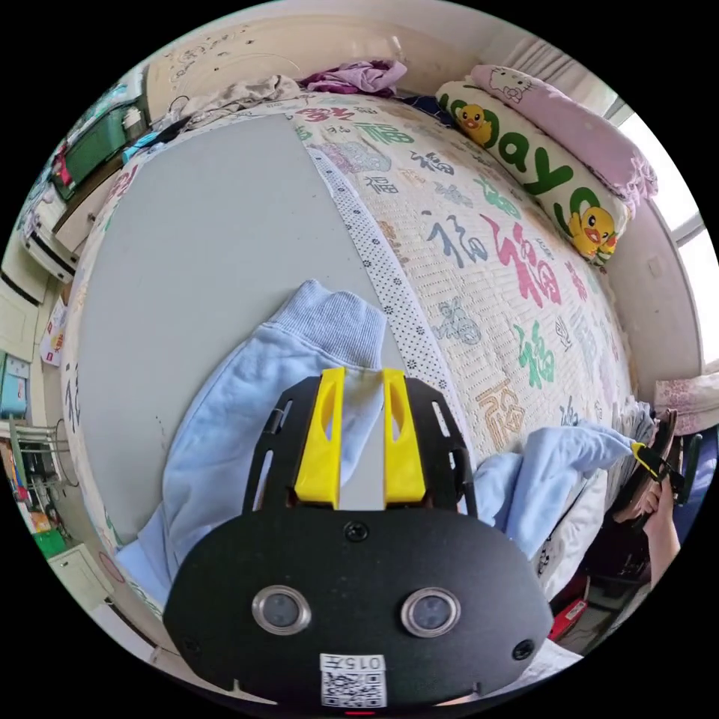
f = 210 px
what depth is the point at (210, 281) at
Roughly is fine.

Its depth is about 20 cm.

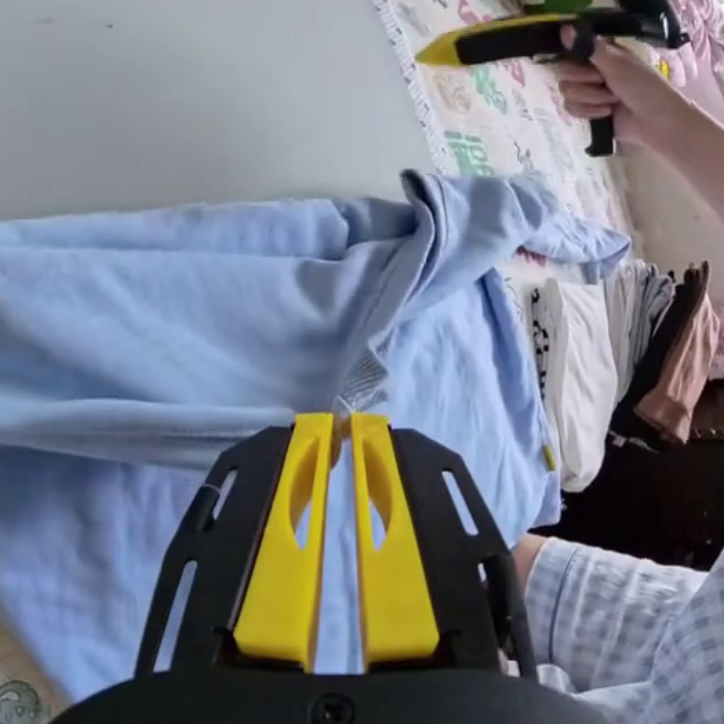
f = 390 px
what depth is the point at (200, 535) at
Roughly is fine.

Its depth is about 7 cm.

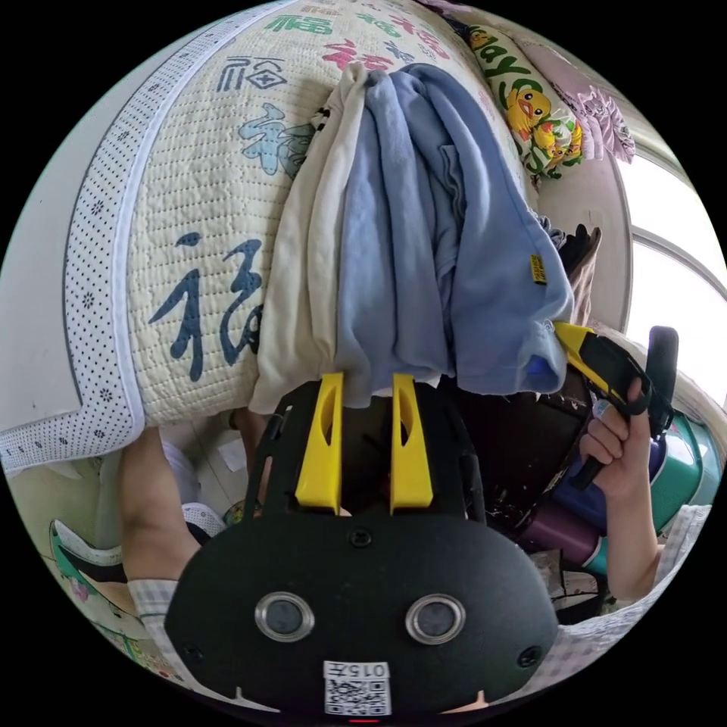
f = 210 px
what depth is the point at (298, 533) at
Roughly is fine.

Its depth is about 5 cm.

